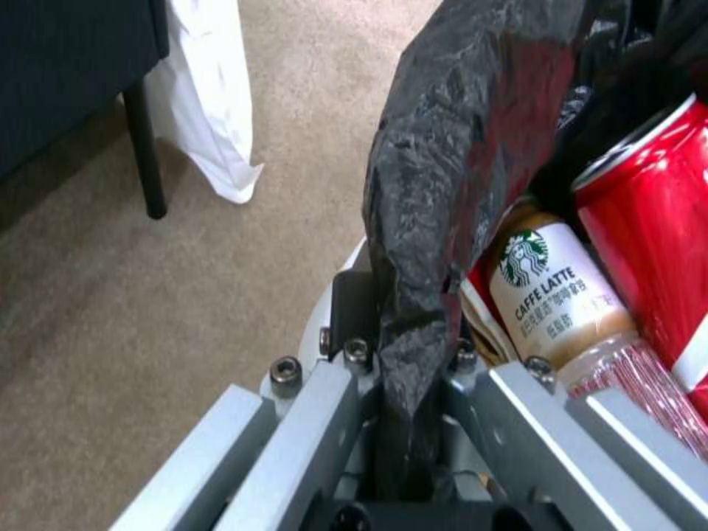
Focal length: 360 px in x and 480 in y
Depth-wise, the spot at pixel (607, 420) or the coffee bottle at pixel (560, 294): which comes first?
spot at pixel (607, 420)

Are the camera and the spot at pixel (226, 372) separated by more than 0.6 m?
No.

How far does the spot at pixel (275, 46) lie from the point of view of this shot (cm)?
71.8

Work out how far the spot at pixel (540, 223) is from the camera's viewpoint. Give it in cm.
18.1

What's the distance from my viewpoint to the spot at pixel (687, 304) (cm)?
13.9

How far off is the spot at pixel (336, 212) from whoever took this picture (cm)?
58.4

